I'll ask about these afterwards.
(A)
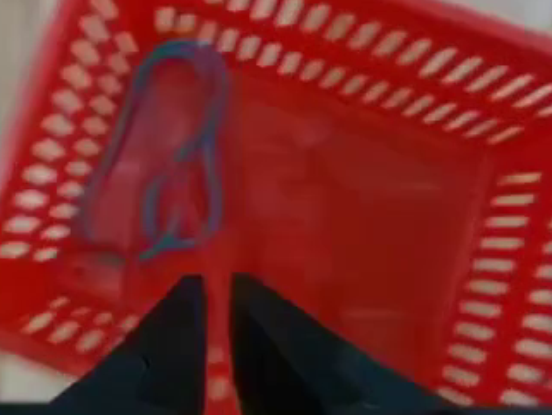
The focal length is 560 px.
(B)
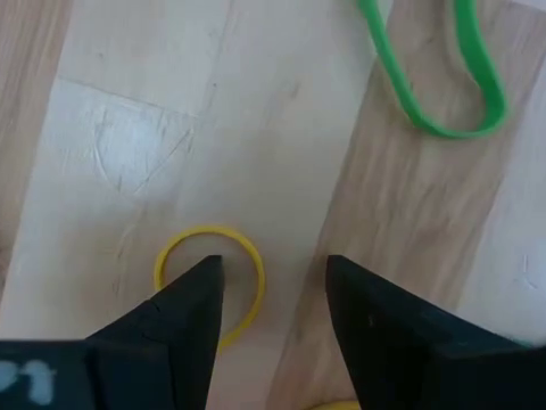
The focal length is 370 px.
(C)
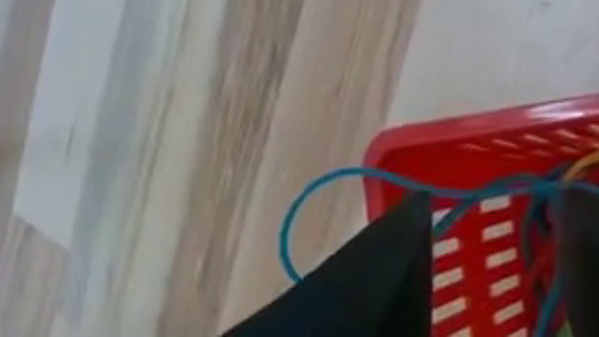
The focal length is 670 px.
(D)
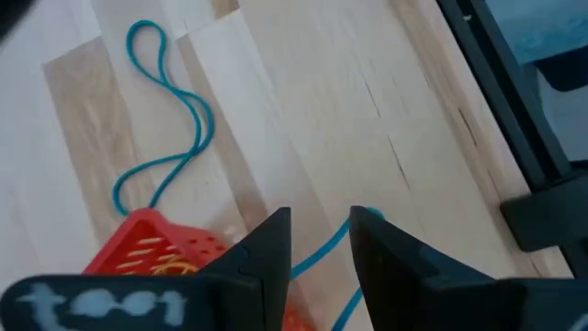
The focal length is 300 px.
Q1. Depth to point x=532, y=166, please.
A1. about 14.7 centimeters

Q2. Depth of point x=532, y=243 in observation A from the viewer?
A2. about 18.2 centimeters

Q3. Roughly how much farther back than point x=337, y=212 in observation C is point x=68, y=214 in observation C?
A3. about 8.9 centimeters

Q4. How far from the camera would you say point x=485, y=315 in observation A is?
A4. about 18.9 centimeters

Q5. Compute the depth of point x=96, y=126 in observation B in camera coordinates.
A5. about 10.3 centimeters

